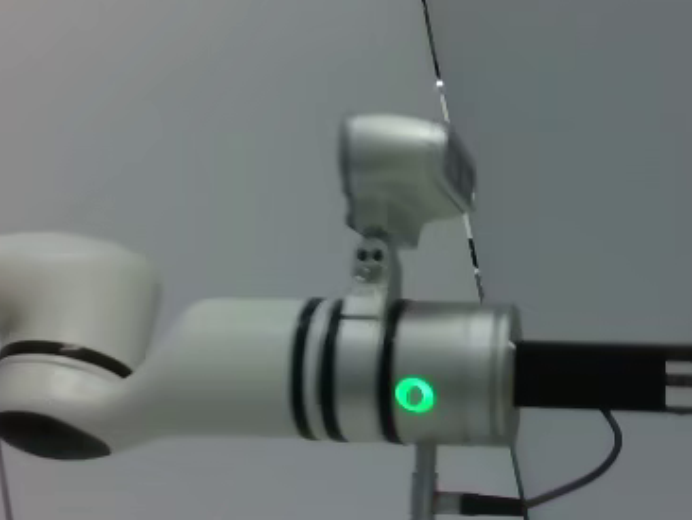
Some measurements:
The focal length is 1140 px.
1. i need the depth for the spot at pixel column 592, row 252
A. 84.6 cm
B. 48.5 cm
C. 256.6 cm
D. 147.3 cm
A
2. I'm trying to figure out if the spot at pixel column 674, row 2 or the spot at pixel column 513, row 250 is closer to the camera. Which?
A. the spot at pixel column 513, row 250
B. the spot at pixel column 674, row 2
B
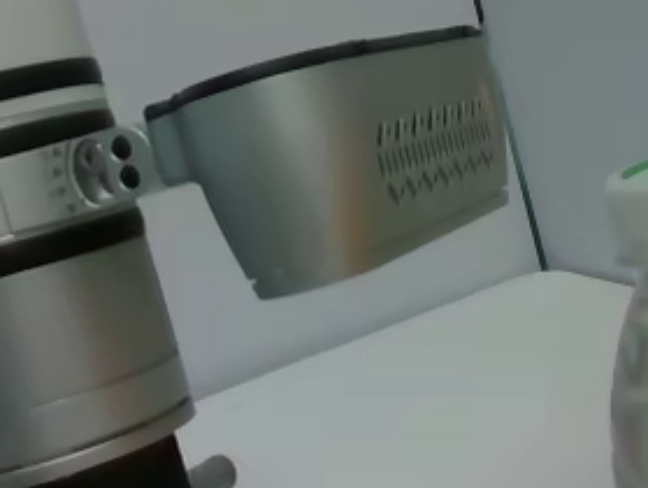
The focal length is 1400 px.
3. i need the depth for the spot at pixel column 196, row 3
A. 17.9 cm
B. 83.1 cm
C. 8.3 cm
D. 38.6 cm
B
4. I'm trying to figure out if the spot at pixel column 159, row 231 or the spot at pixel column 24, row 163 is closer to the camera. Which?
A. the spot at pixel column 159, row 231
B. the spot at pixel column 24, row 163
B
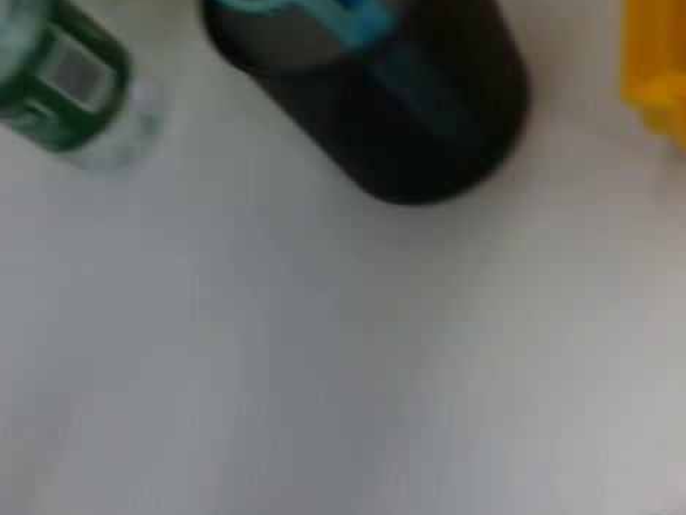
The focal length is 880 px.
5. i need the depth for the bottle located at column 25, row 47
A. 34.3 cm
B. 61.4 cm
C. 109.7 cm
A
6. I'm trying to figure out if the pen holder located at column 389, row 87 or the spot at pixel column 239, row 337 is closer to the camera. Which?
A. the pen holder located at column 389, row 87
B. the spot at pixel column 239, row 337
A
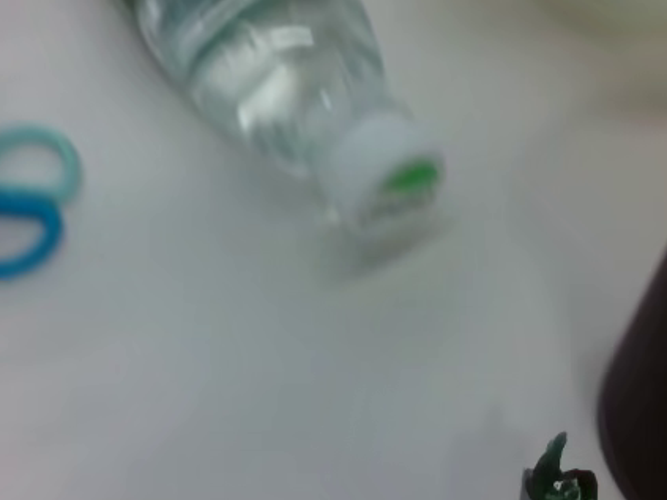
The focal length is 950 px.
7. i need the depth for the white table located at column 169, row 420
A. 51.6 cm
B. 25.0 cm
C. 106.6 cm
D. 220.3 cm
B
